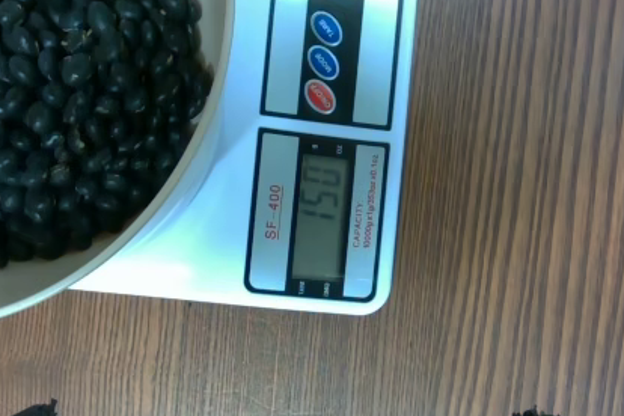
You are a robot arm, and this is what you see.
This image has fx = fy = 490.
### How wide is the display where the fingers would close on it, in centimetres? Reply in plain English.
My estimate is 2.1 cm.

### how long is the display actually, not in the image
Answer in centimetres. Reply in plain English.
I'd put the display at 5.1 cm.

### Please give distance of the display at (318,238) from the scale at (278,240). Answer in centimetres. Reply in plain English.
About 1.7 cm apart.

